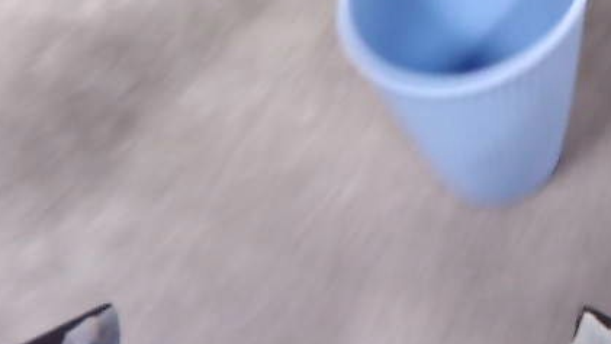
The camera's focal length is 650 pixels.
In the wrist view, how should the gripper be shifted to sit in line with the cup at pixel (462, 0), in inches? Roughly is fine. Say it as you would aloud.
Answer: Right by two inches, then up by two inches.
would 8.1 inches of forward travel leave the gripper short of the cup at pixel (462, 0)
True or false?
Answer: False.
